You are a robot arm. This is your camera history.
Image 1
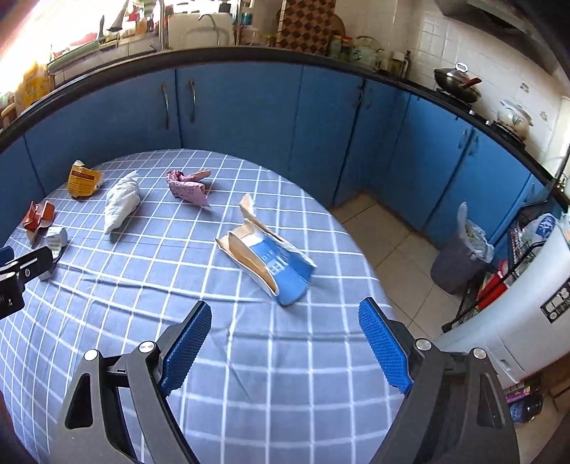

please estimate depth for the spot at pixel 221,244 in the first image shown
Approx. 187 mm
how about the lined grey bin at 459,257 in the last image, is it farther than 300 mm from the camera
Yes
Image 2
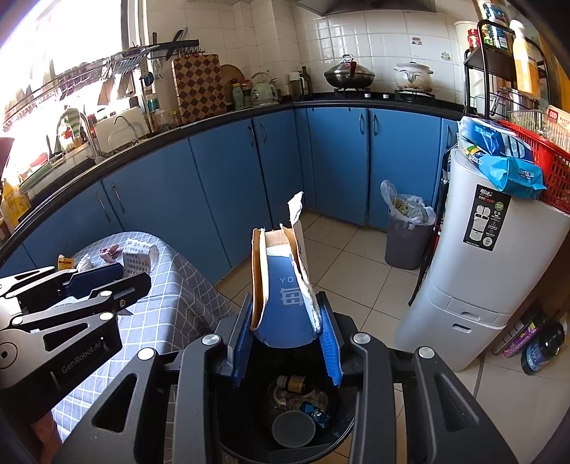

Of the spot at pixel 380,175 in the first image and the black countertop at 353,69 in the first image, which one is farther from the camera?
The spot at pixel 380,175 in the first image
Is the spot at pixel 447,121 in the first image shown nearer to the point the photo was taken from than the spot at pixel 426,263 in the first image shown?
Yes
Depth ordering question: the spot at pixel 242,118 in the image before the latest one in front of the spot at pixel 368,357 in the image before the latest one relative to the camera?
No
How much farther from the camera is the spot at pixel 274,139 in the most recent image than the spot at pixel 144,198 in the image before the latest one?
882 mm
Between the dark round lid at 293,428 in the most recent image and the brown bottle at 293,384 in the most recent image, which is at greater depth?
The brown bottle
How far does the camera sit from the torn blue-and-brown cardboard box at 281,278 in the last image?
Approx. 112 mm
